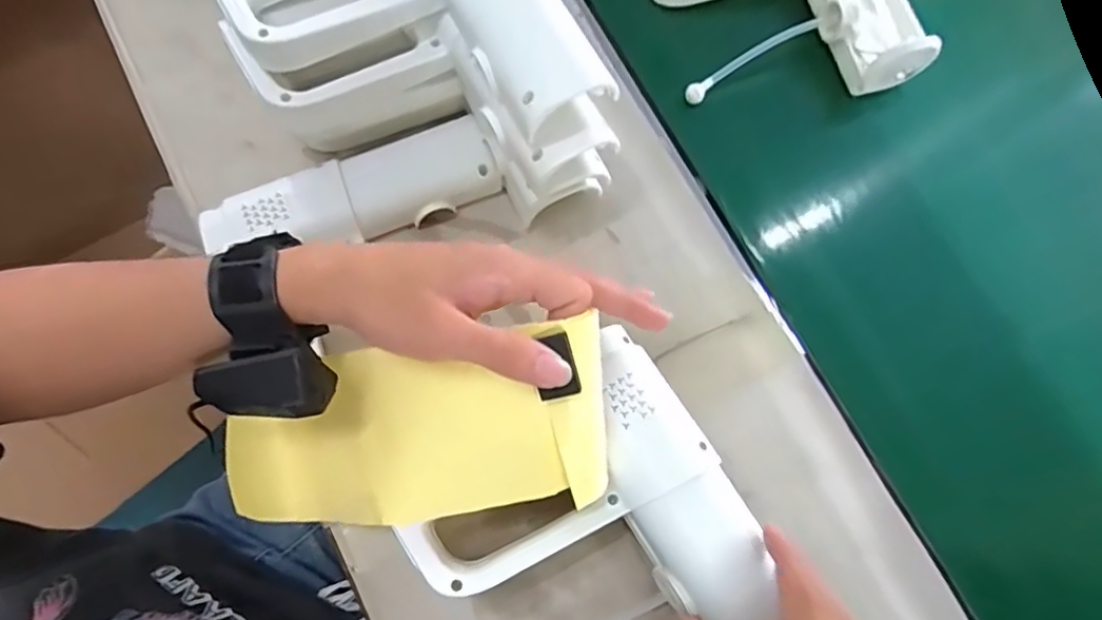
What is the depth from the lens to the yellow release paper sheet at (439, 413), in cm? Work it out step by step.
Opposite edges: (223, 448), (605, 408)
Real size across the line of sight ~ 21.7 cm
Apparent size = sqrt((605 - 223)**2 + (448 - 408)**2) = 384 px
Focal length ~ 620 px
Depth = focal length * real size / apparent size = 620 * 21.7 / 384 = 35.0 cm
